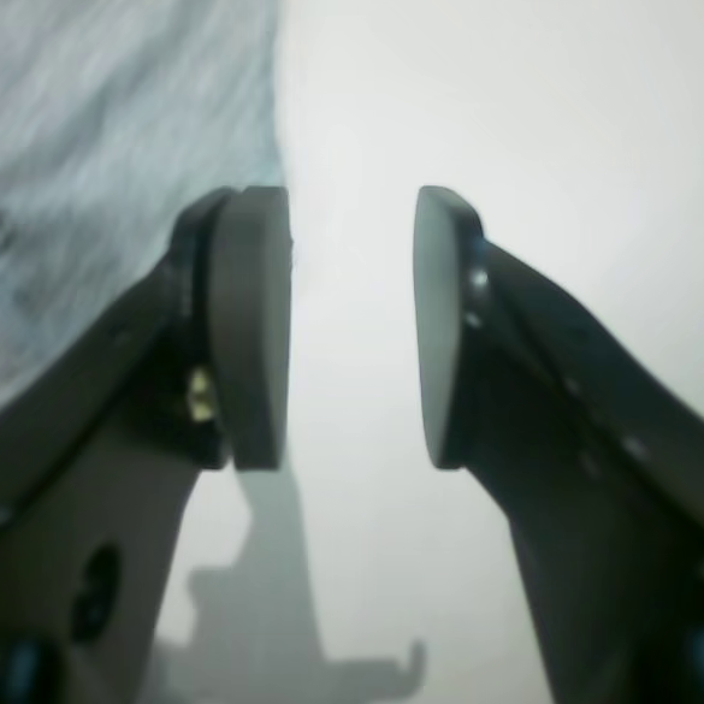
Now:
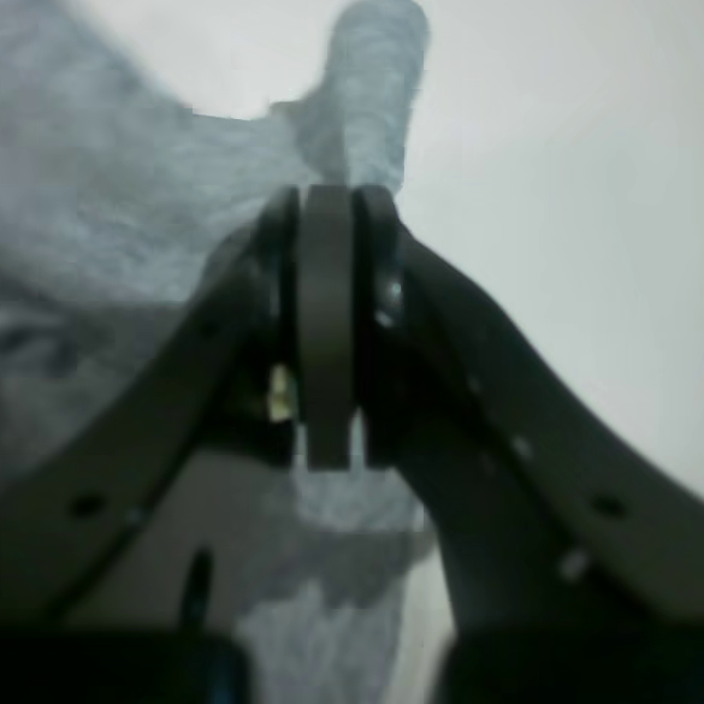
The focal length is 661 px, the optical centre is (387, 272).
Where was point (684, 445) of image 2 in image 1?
out of view
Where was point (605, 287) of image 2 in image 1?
out of view
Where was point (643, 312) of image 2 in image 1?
out of view
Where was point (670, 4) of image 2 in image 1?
out of view
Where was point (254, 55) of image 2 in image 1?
out of view
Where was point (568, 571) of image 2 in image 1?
on the gripper
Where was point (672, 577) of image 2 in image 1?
on the gripper
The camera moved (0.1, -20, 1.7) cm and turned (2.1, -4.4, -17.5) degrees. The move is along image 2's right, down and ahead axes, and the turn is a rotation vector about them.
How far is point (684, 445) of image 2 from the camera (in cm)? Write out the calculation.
Same point in image 1: out of view, so can't triangulate
Depth ≈ 25.9 cm
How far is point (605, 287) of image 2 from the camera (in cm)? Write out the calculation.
Same point in image 1: out of view, so can't triangulate
Depth ≈ 25.2 cm
